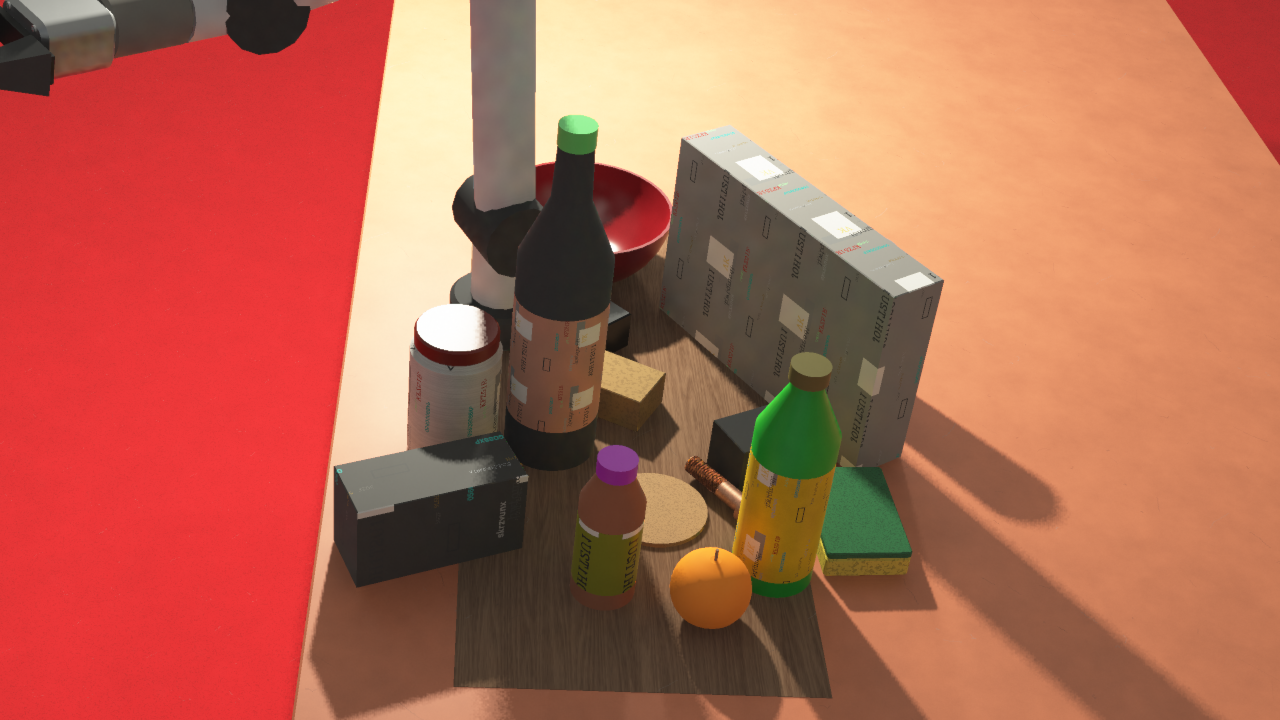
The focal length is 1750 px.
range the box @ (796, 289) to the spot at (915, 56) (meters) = 0.78
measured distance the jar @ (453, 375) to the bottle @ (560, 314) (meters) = 0.10
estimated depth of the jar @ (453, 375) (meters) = 1.36
